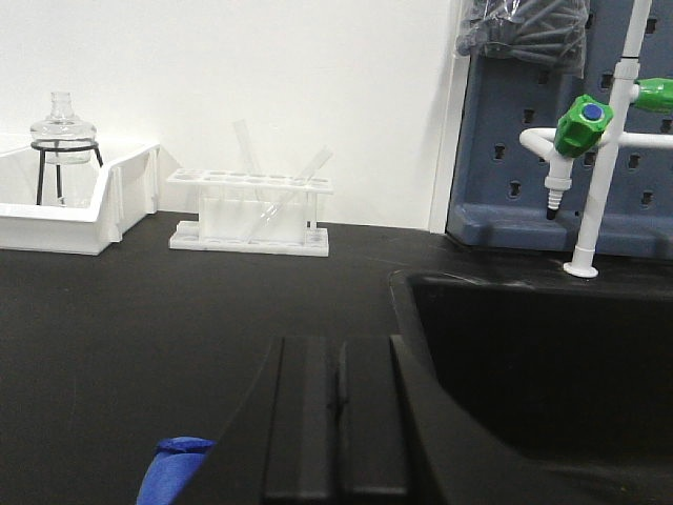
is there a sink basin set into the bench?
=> Yes, on the right.
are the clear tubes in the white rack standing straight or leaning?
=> They're leaning at an angle in the rack.
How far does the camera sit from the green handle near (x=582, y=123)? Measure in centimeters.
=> 47.0 cm.
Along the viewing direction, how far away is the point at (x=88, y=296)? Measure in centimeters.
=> 56.5 cm.
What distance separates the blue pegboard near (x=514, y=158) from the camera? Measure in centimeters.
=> 81.0 cm.
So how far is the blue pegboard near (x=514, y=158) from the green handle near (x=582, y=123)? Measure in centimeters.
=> 34.4 cm.
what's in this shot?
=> A dark lab bench with a sink and green-knobbed tap on the right, a white rack holding clear tubes, a glass vessel on a black stand at the back left, and a blue item near the gripper.
